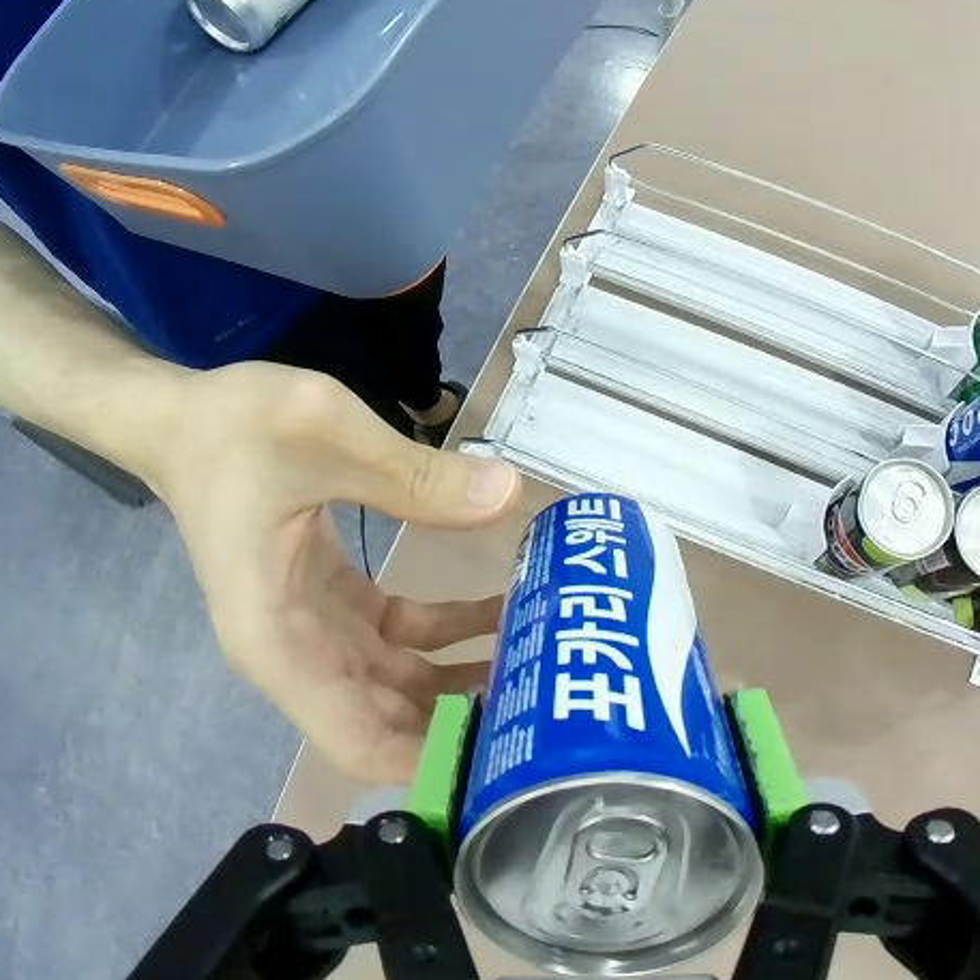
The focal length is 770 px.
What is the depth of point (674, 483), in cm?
49.0
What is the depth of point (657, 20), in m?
1.69
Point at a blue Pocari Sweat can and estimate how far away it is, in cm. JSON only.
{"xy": [607, 858], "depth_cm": 10.9}
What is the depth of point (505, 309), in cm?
150.0
